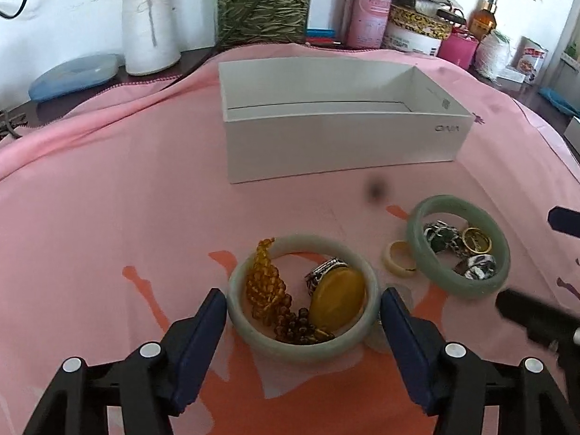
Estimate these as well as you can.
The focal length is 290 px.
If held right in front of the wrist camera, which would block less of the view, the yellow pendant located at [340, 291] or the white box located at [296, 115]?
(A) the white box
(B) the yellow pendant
(B) the yellow pendant
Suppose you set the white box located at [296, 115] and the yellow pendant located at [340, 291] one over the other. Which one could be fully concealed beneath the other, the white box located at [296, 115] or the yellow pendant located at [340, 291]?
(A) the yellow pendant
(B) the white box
(A) the yellow pendant
